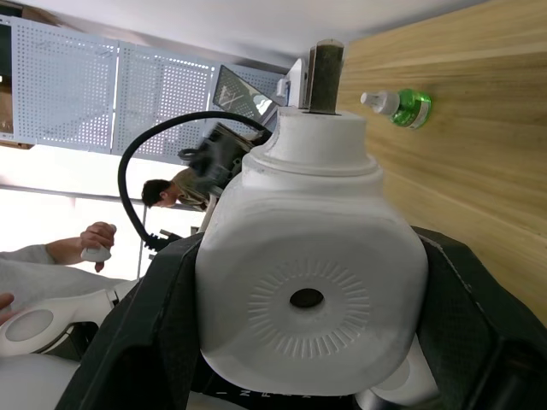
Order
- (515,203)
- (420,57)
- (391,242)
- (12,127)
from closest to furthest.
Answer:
(391,242), (515,203), (420,57), (12,127)

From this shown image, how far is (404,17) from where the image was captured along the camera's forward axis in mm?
460

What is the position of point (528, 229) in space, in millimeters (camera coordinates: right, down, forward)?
(186, 17, 241)

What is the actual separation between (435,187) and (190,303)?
319mm

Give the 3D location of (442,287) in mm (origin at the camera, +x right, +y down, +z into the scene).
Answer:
(37, 18, 73)

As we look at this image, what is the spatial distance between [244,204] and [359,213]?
2.5cm

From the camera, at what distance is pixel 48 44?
1215 millimetres

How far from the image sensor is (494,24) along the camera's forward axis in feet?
0.962

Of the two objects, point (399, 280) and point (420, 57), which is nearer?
point (399, 280)

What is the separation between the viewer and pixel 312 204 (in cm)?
7.3

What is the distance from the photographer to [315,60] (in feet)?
0.253

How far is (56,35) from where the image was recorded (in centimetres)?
121.2

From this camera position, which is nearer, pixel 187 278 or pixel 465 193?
pixel 187 278

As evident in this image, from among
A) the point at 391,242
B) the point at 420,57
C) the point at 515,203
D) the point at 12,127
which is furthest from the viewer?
the point at 12,127

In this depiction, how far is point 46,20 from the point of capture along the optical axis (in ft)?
3.904

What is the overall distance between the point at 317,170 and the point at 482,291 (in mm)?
40

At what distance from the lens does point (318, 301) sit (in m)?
0.084

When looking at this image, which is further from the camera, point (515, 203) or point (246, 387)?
point (515, 203)

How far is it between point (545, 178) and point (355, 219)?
0.240 metres

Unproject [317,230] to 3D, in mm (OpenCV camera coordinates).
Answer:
(9, 5, 72)

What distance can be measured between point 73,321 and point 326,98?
34.5cm

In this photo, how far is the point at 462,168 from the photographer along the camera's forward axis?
0.999 ft

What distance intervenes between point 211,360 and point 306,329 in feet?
0.083
